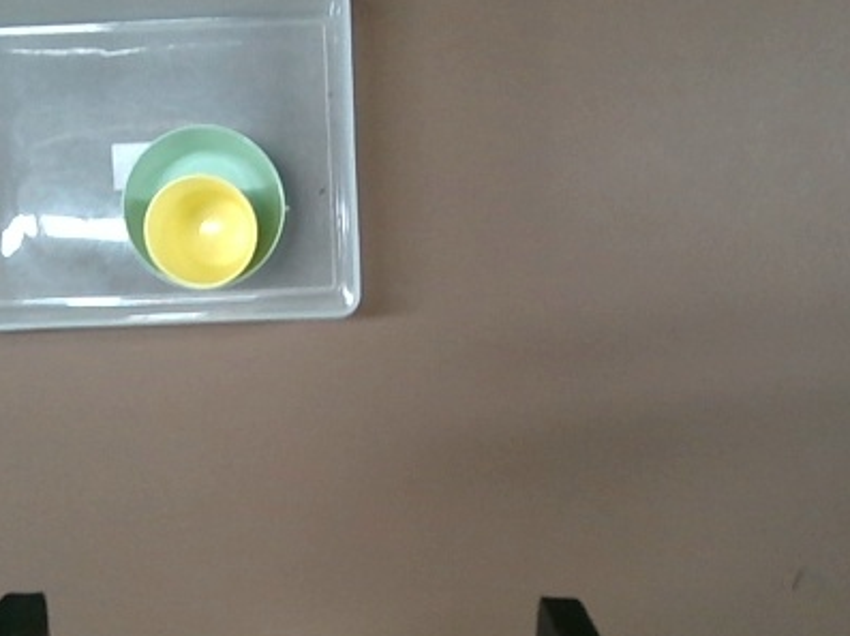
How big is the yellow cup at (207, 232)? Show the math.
Actual size ~ 7.7 cm
Edges: (144, 232), (257, 232)
Size in pixels = 257 - 144 = 113 px
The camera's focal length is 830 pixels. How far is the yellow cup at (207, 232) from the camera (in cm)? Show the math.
Distance = focal length * actual size / size in pixels = 830 * 7.7 / 113 = 56.6 cm
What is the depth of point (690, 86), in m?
0.65
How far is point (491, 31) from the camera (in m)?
0.65
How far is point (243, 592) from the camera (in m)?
0.68
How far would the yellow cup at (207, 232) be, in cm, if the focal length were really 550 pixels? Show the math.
Distance = focal length * actual size / size in pixels = 550 * 7.7 / 113 = 37.5 cm
